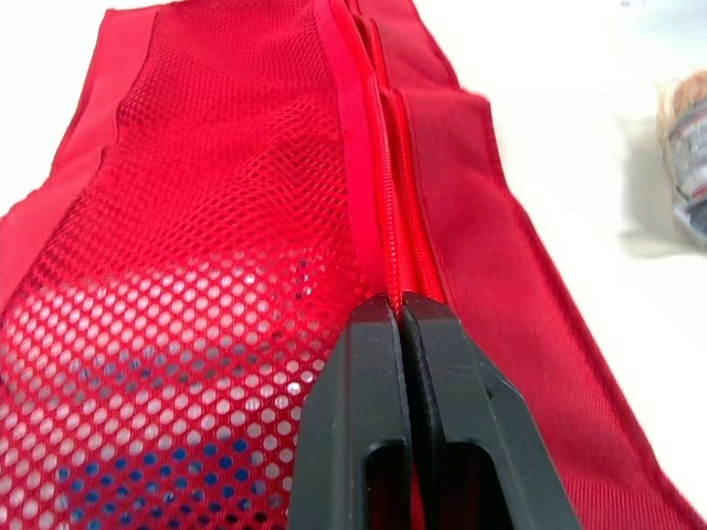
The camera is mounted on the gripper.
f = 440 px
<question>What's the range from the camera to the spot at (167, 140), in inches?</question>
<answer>6.2</answer>
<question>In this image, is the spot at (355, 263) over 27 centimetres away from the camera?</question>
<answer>no</answer>
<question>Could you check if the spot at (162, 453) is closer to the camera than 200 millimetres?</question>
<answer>yes</answer>
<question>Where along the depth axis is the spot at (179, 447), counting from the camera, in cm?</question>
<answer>9.4</answer>
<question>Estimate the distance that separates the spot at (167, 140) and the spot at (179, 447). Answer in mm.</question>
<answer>111</answer>
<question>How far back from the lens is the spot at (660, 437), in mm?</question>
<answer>90</answer>
